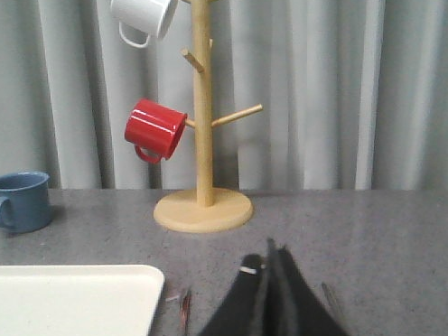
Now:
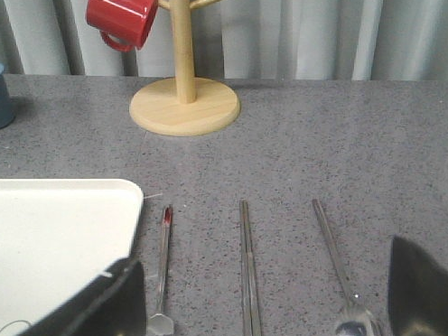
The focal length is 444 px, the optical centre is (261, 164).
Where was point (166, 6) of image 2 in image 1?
[192, 124]
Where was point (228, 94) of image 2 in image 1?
[242, 199]
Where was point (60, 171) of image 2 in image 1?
[89, 261]
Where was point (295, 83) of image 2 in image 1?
[303, 192]
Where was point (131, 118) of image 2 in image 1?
[154, 220]
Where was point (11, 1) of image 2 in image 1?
[60, 127]
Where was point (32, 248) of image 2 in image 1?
[59, 323]
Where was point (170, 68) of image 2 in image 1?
[190, 180]
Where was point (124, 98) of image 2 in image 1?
[149, 204]
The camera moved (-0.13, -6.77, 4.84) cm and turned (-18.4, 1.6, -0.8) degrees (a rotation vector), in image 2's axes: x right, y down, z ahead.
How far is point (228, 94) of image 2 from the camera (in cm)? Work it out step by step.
Match in image 1: (242, 199)
Lens distortion: small
Without the rotation = (242, 199) rotated by (18.4, -1.6, 0.8) degrees = (229, 54)
Disparity in y = 54 - 94 = -40 px
Pixels from centre = 54 - 164 = -110 px
Depth = (focal length * move down - pixels from centre * move ahead) / disparity = (444 * (-6.77) - (-110) * 4.84) / (-40) = (-3005.88 - (-532.4)) / (-40) = -2473.48 / (-40) = 61.8 cm
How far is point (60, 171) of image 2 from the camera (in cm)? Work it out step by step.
Match in image 1: (89, 261)
Lens distortion: small
Without the rotation = (89, 261) rotated by (18.4, -1.6, 0.8) degrees = (77, 115)
Disparity in y = 115 - 171 = -56 px
Pixels from centre = 115 - 164 = -49 px
Depth = (focal length * move down - pixels from centre * move ahead) / disparity = (444 * (-6.77) - (-49) * 4.84) / (-56) = (-3005.88 - (-237.16)) / (-56) = -2768.72 / (-56) = 49.4 cm
